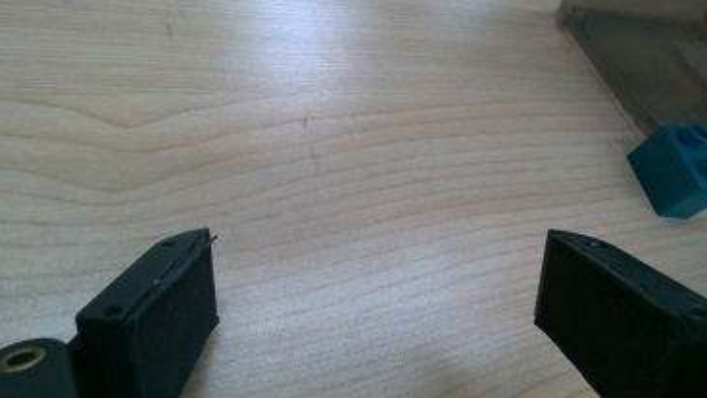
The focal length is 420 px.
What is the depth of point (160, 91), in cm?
14.0
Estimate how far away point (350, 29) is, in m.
0.18
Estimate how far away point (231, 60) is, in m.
0.16
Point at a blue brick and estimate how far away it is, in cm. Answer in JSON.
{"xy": [682, 170], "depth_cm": 15.4}
